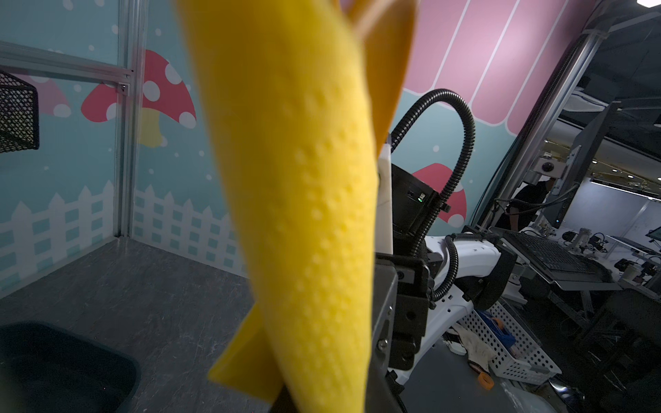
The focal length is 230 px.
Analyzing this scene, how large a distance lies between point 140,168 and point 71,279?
0.299m

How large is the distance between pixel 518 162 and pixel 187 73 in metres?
0.888

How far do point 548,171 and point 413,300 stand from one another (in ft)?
2.192

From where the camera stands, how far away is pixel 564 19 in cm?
53.0

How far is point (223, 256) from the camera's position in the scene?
753 mm

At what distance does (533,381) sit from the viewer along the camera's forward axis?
2.403 ft

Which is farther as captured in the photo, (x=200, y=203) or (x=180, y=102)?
(x=200, y=203)

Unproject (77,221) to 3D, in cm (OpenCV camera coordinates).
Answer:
(-66.0, 5.3, 59.1)

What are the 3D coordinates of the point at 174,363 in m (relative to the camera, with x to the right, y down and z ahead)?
(-0.051, 0.049, 0.073)

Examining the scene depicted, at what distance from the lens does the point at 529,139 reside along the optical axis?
58.9 cm

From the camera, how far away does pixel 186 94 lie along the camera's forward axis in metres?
0.613

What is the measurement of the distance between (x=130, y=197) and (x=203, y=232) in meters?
0.231

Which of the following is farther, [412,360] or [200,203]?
[200,203]

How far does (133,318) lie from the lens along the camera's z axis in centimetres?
50.1

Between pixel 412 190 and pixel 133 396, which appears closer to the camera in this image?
pixel 133 396

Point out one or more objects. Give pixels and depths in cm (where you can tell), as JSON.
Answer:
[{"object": "roll", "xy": [304, 196]}, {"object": "dark teal tray", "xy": [64, 365], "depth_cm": 38.8}]

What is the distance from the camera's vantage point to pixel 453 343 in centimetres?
8.5

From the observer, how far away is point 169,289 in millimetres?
588
